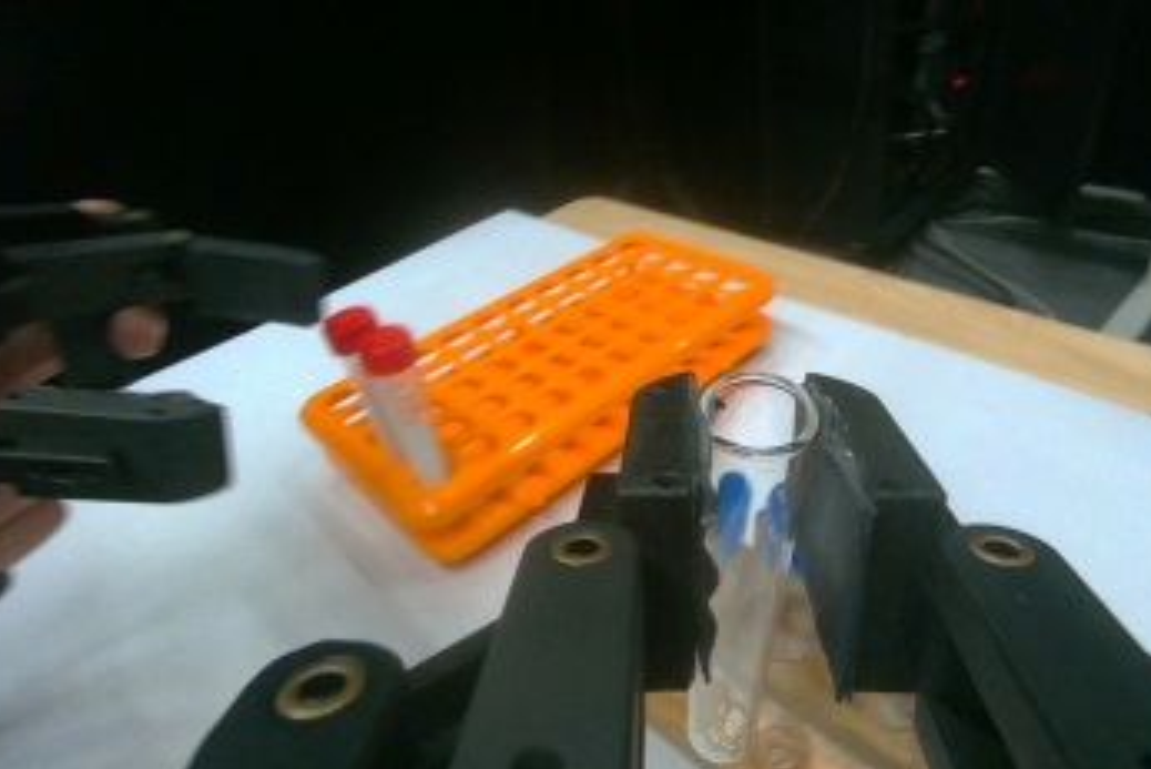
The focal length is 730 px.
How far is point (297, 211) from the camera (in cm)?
109.5
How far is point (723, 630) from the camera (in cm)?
9.5
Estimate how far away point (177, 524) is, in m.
0.373
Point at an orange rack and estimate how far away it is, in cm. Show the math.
Pixel: (640, 314)
Endpoints: (363, 489), (765, 276)
Span in pixels = sqrt((765 - 363)^2 + (489 - 276)^2) = 455 px
Real span: about 24.2 cm
Depth = focal length * real span / span in pixels = 730 * 24.2 / 455 = 38.8 cm
